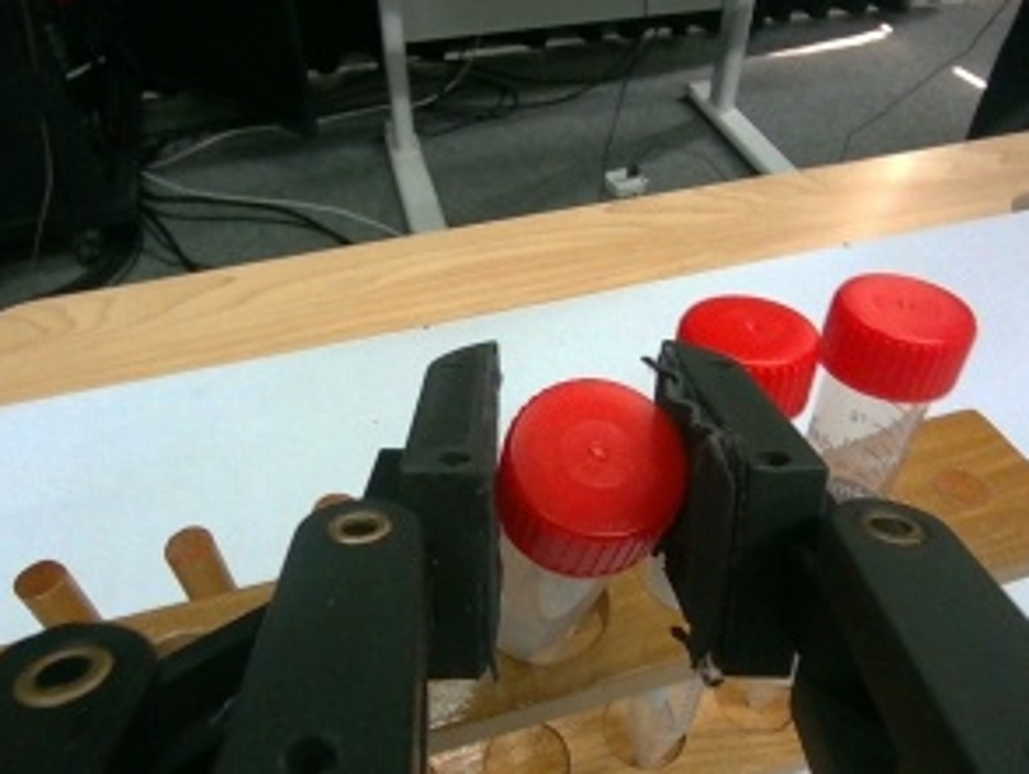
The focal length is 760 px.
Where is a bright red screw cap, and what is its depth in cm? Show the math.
Pixel: (901, 323)
Edges: (831, 315), (964, 360)
Size in the image = sqrt((964 - 831)**2 + (360 - 315)**2) = 140 px
Actual size ~ 2.0 cm
Distance = focal length * actual size / size in the image = 760 * 2.0 / 140 = 10.9 cm
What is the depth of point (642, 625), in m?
0.128
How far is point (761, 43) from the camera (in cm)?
209.2
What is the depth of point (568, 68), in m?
1.991
